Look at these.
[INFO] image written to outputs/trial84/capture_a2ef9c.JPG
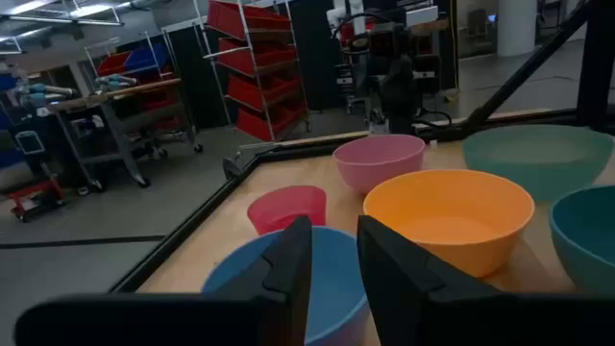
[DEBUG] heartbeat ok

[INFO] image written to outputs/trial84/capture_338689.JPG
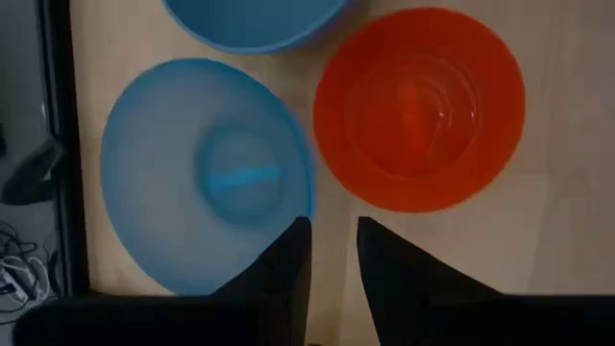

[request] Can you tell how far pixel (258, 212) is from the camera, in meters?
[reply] Around 0.28 m.
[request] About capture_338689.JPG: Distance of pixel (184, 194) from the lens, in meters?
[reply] Around 0.28 m.
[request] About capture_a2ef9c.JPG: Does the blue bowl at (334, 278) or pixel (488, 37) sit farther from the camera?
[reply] Pixel (488, 37).
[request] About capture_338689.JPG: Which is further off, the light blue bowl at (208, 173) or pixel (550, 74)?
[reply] The light blue bowl at (208, 173).
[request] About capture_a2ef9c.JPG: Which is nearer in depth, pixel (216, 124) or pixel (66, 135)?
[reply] Pixel (66, 135).
